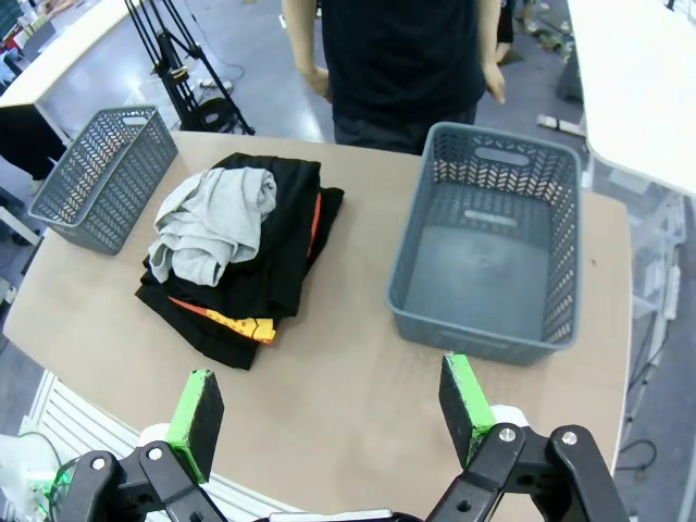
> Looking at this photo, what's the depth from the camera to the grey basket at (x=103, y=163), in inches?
About 31.6 in
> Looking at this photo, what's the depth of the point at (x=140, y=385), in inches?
About 22.1 in
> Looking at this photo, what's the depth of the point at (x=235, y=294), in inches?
About 19.8 in
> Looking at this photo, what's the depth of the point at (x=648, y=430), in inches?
About 43.9 in
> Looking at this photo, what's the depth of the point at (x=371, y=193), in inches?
About 25.9 in
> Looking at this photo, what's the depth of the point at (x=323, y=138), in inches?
About 77.1 in
